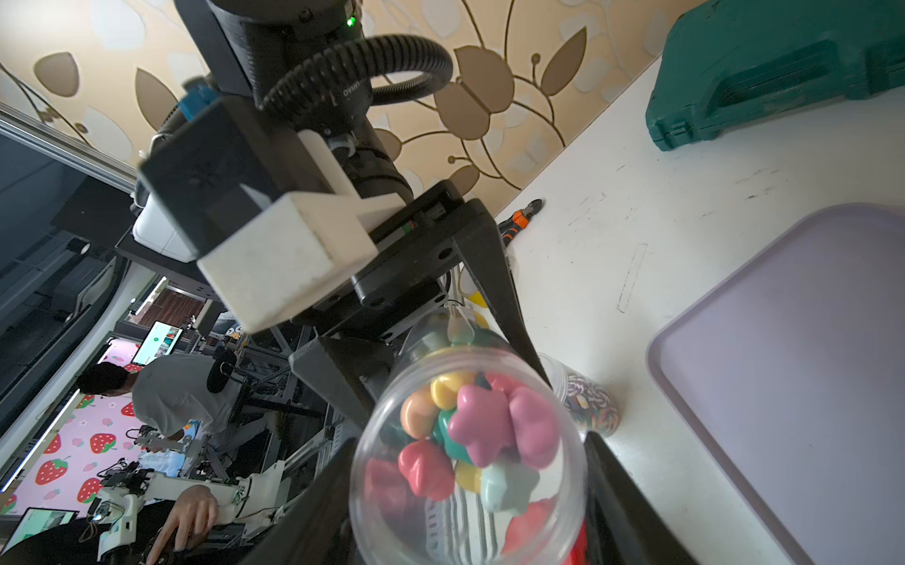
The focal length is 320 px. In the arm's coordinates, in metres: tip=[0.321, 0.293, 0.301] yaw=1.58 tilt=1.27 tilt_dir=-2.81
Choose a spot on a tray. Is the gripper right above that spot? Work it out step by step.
Tray: pixel (808, 367)
Where the gripper would land: (461, 457)
Gap right in the image ≈ 0.097 m
Gap up in the image ≈ 0.086 m
Image right, in the arm's axes = (cos(yaw), sin(yaw)) = (cos(1.58), sin(1.58)) = (-0.009, 1.000)
Image up, in the arm's axes = (-sin(yaw), cos(yaw)) = (-1.000, -0.009)
Move = gap right · image right + gap up · image up = 0.097 · (-0.009, 1.000) + 0.086 · (-1.000, -0.009) = (-0.087, 0.096) m
Target = tip + move = (0.321, 0.293) + (-0.087, 0.096) = (0.234, 0.389) m
Length of the move = √((-0.087)² + 0.096²) = 0.130 m
Lined up (within 0.02 m)? 0.130 ≥ 0.02, so no
